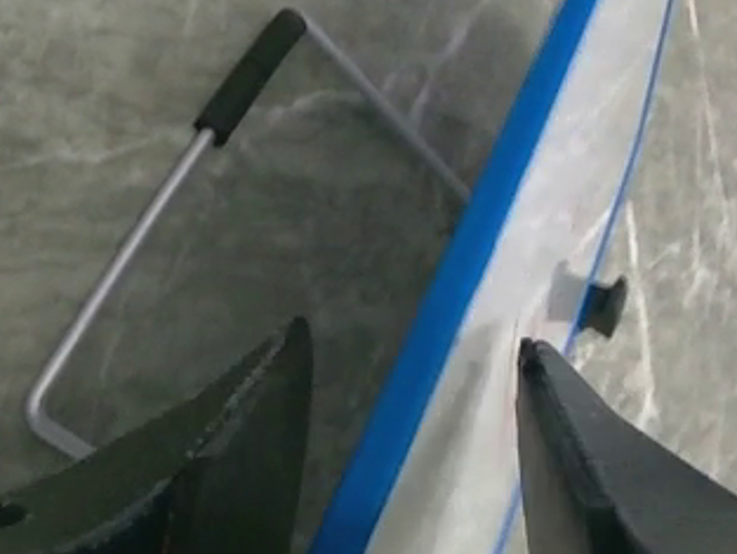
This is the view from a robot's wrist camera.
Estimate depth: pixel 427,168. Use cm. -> Roughly 34.2 centimetres from the viewpoint.
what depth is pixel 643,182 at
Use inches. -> Depth: 17.4 inches.
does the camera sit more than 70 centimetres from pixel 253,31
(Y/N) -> N
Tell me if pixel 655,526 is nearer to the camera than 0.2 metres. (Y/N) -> Y
